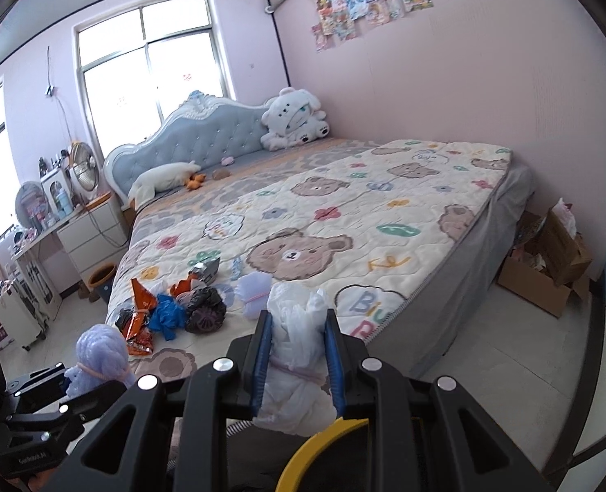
Please verify whether the lens is less than 0.2 m from the point at (404, 326).
[1] No
[2] Yes
-> [1] No
The point at (138, 110) vs the point at (395, 305): how much deeper into the scene is the first?
[1] 2.197 m
[2] 1.425 m
-> [2] 1.425 m
What is the Euclidean distance between the point at (138, 110) and the point at (197, 361)?
[1] 2.558 m
[2] 9.576 m
[3] 4.949 m
-> [1] 2.558 m
By how much does the camera's distance to the point at (164, 140) exceed its distance to the point at (439, 77)?
[1] 0.502 m
[2] 0.732 m
-> [2] 0.732 m
